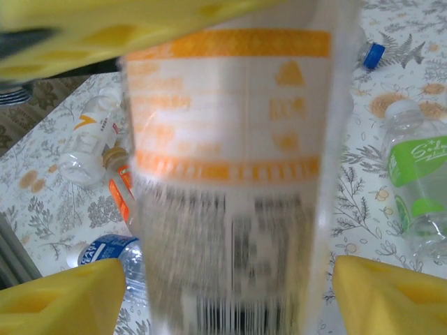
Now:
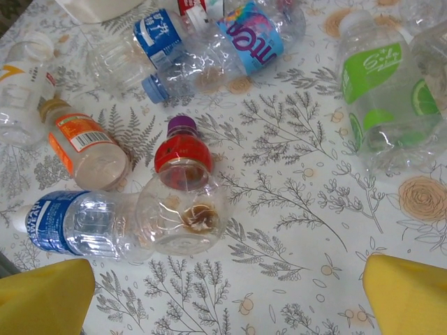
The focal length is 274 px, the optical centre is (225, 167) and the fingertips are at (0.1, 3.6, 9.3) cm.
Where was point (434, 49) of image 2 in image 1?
out of view
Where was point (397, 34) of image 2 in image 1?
[445, 127]
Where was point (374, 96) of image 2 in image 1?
[422, 185]
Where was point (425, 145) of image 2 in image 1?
out of view
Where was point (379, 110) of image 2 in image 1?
[428, 199]
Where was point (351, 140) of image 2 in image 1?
[396, 220]
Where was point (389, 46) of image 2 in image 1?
[437, 138]
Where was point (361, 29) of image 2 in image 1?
[408, 118]
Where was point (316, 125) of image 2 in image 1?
[360, 201]
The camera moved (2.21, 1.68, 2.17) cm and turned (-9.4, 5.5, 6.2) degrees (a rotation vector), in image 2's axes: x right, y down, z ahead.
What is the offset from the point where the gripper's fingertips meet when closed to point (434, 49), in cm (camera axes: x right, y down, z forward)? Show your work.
Match in image 1: out of view, so can't triangulate
Depth ≈ 22.1 cm
Right of the camera ≈ 17.1 cm
Down from the camera ≈ -9.6 cm
Offset = (right, down, depth) − fingertips = (17.1, -9.6, 22.1) − (0.1, 3.6, 9.3) = (17.0, -13.2, 12.8) cm
Between the fingers? no
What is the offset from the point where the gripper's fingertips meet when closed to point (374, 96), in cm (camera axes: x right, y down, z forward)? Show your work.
Match in image 1: (422, 185)
Lens distortion: small
With the camera's turn undone = (422, 185) rotated by (9.4, -5.5, -6.2) degrees = (384, 121)
Parallax in y = 121 − 96 = 25 px
Pixels from centre = 121 − 167 = -46 px
Depth = (focal length × move down − pixels from centre × move ahead) ÷ parallax = (274 × 1.68 − (-46) × 2.17) ÷ 25 = (460.32 − (-99.82)) ÷ 25 = 560.14 ÷ 25 = 22.4 cm
Right of the camera ≈ 12.3 cm
Down from the camera ≈ -5.9 cm
Offset = (right, down, depth) − fingertips = (12.3, -5.9, 22.4) − (0.1, 3.6, 9.3) = (12.2, -9.5, 13.1) cm
Between the fingers? no
